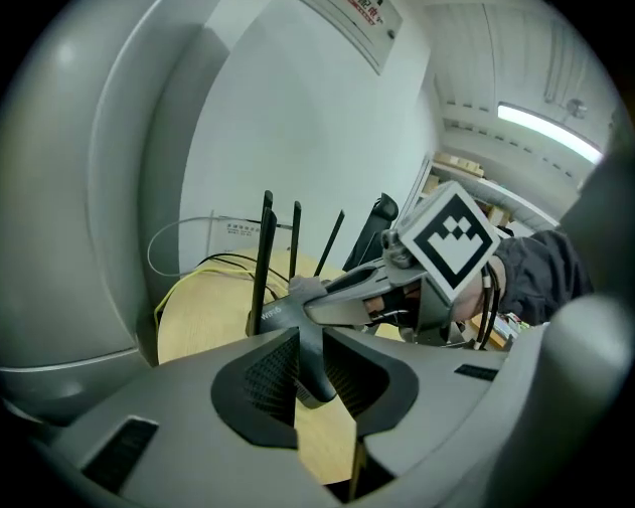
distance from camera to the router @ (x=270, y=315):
0.236 meters
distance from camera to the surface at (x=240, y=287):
0.318 meters
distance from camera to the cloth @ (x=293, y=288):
0.172 meters
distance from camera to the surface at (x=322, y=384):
0.163 meters
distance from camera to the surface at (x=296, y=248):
0.265 meters
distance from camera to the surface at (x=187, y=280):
0.260 meters
